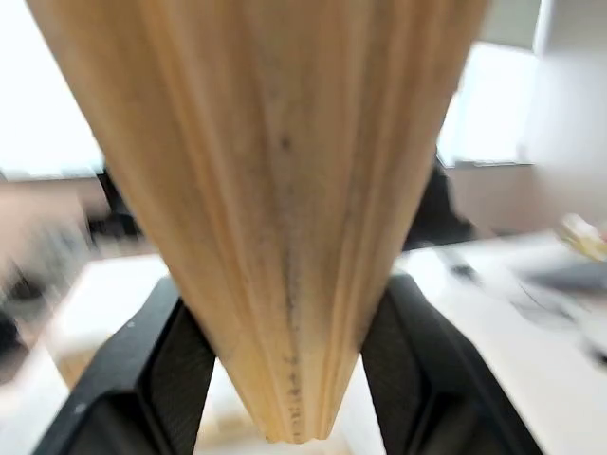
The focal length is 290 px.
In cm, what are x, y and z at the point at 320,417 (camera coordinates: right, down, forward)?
(0.9, 6.3, 10.5)

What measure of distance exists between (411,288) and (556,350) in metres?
0.660

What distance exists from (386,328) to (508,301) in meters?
0.778

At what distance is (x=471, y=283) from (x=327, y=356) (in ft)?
2.680

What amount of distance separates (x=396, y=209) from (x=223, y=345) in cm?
5.5

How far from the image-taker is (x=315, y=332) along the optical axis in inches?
2.72

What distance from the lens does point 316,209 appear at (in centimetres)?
4.7

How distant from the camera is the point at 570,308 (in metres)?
0.644

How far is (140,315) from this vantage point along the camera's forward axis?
6.7 cm

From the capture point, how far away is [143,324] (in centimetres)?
6.5

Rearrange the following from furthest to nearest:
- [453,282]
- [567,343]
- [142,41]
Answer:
[453,282], [567,343], [142,41]

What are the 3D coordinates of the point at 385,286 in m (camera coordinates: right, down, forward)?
(0.022, 0.010, 0.070)

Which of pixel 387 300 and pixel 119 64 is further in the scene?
pixel 387 300

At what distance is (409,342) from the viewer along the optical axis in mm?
60

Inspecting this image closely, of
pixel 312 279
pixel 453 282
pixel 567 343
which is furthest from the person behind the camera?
pixel 453 282

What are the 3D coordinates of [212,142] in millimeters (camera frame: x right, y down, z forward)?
(-12, -14, 40)

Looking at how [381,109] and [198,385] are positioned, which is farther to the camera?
[198,385]

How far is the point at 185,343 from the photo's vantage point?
0.068 meters

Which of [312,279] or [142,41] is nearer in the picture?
[142,41]

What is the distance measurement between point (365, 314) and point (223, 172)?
0.155 ft

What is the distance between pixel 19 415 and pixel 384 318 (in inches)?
22.06

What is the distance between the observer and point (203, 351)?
7.7cm

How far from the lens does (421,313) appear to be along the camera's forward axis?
0.065 meters
